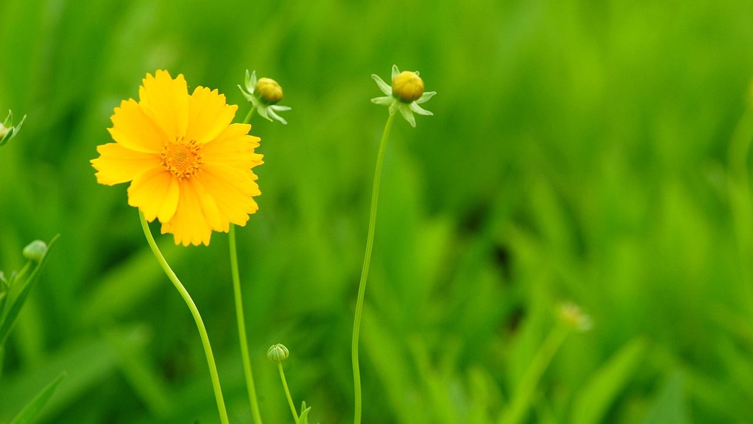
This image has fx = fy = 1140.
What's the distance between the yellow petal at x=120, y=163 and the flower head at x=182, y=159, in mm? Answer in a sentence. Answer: The distance of the yellow petal at x=120, y=163 from the flower head at x=182, y=159 is about 20 mm.
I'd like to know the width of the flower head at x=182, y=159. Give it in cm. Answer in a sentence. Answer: The true width of the flower head at x=182, y=159 is 5.1 cm.
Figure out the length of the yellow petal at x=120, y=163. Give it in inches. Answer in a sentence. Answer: At full length, the yellow petal at x=120, y=163 measures close to 0.8 in.
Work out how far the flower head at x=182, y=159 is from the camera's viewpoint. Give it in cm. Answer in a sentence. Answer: The camera sees the flower head at x=182, y=159 at a depth of 35.8 cm.
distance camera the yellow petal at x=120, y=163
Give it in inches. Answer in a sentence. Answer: The estimated depth of the yellow petal at x=120, y=163 from the camera is 13.7 in.
